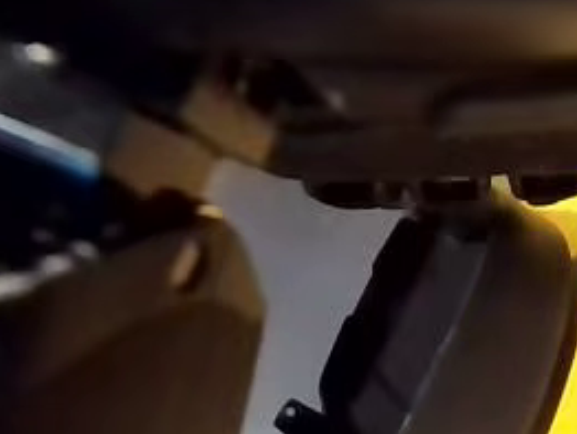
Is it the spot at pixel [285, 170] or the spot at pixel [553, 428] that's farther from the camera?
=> The spot at pixel [553, 428].
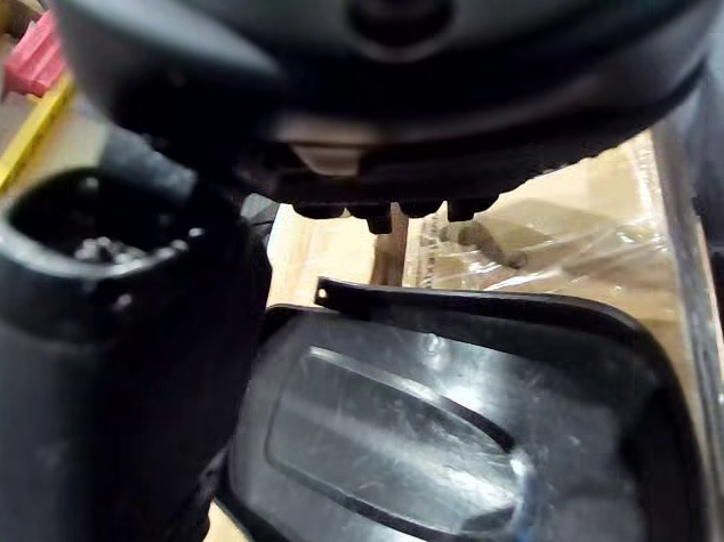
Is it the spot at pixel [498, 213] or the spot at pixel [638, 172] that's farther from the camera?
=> The spot at pixel [498, 213].
